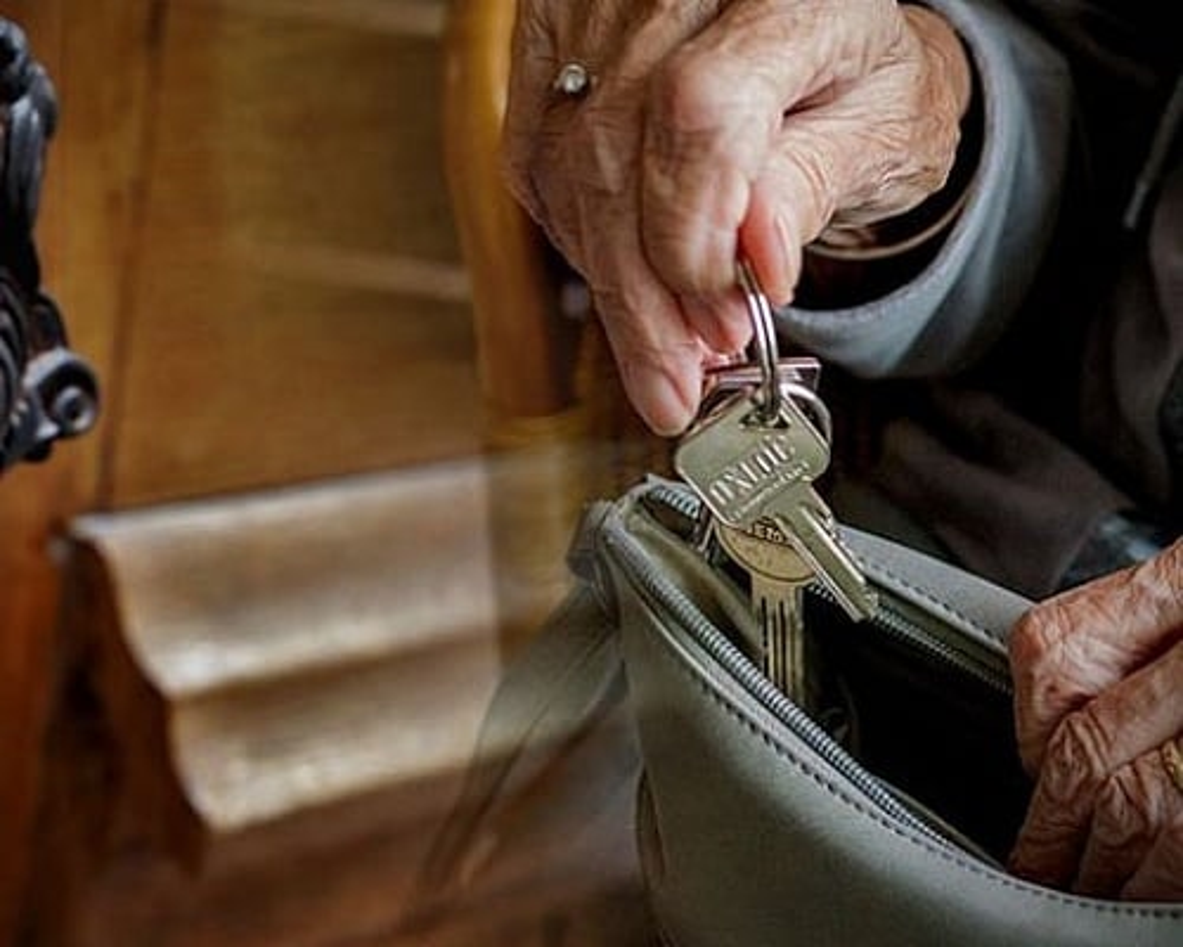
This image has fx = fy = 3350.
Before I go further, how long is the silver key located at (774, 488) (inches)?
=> 2.0
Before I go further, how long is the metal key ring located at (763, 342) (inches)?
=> 1.3
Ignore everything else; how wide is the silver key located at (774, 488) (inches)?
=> 1.0
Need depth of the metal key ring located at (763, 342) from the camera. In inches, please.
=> 26.7
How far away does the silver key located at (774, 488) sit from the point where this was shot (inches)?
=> 26.8
